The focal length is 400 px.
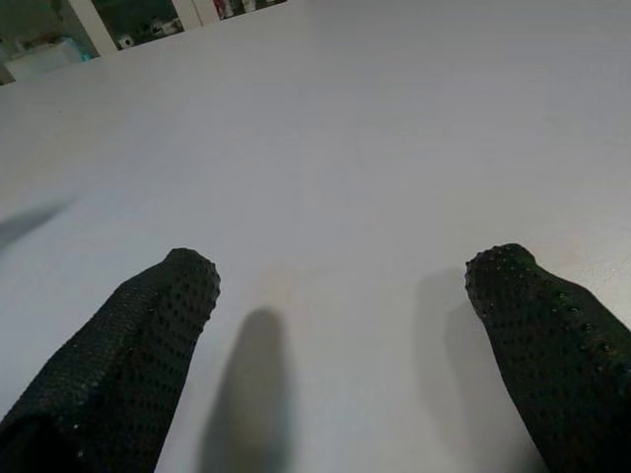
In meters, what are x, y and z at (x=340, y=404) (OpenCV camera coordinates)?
(0.006, 0.043, 0.100)

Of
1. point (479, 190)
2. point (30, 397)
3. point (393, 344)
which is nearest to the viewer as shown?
point (30, 397)

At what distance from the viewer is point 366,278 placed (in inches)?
5.04

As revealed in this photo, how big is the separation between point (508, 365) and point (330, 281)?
60mm

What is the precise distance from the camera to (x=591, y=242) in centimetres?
11.5

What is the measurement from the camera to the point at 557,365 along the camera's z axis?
0.221 ft

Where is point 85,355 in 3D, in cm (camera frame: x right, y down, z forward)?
(-3.5, 1.9, 6.1)

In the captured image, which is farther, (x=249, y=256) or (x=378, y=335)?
(x=249, y=256)

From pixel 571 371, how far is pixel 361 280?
0.069m

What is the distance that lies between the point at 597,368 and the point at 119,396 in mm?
73

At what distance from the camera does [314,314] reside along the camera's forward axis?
0.123m

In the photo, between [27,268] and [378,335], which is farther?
[27,268]

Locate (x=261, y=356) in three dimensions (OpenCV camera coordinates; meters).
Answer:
(-0.016, 0.036, 0.117)

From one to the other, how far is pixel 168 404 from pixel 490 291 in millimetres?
72

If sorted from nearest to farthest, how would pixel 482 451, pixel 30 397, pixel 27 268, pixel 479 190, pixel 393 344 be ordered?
pixel 30 397 < pixel 482 451 < pixel 393 344 < pixel 479 190 < pixel 27 268

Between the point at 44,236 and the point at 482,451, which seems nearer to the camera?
the point at 482,451

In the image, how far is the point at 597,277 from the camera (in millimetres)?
107

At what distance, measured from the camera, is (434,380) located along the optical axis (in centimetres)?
9.8

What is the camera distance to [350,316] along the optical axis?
119mm

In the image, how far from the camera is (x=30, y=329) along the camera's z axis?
0.153 m

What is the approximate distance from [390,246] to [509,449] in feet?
0.225

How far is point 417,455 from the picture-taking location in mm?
86
